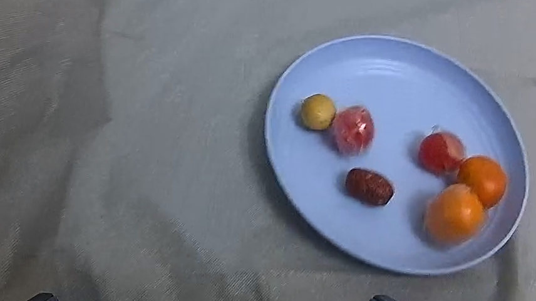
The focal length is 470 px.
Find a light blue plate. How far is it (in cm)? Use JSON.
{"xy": [412, 88], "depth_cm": 34.0}
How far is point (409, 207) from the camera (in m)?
0.295
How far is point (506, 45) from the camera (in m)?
0.373
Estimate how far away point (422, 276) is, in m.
0.270
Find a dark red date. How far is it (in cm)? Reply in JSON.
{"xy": [364, 184], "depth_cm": 29.0}
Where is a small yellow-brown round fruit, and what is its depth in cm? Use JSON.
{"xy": [319, 107], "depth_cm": 31.0}
